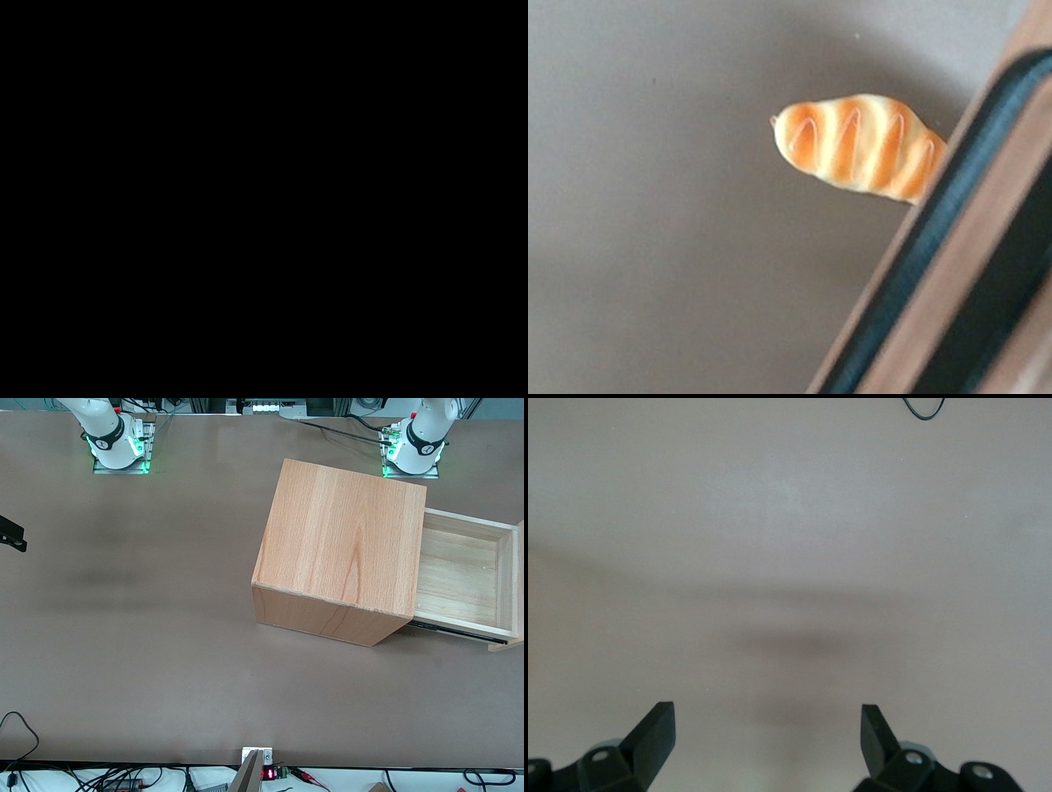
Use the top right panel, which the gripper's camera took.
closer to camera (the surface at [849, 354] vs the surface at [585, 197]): the surface at [849, 354]
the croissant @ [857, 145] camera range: 0.385 m
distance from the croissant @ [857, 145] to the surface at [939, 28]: 0.103 m
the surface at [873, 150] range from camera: 0.386 m
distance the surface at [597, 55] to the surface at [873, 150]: 0.178 m
